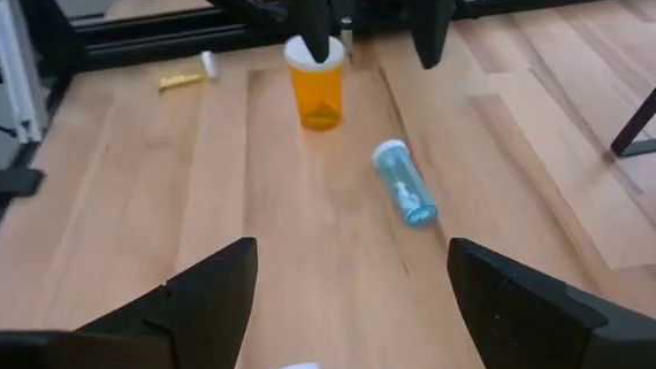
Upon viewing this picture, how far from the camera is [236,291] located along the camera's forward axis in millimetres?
87

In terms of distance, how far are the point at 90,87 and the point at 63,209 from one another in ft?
0.55

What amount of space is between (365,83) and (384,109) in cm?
4.3

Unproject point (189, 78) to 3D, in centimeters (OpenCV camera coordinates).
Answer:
(-14.3, -11.0, 38.3)

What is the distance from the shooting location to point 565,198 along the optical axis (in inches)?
10.50

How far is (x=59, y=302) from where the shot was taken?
9.59 inches

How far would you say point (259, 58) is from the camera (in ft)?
1.33

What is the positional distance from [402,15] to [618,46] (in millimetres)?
215

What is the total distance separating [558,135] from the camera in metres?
0.30

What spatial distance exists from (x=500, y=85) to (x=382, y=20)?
5.54 inches

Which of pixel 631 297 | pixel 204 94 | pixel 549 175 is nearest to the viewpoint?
pixel 631 297

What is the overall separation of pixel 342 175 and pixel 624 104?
0.25m

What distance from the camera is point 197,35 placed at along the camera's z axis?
16.31 inches

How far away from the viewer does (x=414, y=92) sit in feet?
1.15

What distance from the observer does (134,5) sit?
0.50 meters

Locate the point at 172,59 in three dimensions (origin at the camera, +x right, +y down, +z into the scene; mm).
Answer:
(-175, -141, 414)

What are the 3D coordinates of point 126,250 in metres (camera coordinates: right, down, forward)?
(-0.146, 0.047, 0.266)

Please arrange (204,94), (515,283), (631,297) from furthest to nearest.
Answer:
(204,94) > (631,297) > (515,283)

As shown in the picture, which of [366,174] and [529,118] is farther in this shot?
[529,118]

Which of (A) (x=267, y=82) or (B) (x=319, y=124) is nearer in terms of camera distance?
(B) (x=319, y=124)

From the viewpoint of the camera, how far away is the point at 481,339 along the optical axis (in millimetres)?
90

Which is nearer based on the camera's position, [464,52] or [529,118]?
[529,118]

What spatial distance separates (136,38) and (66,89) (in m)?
0.10
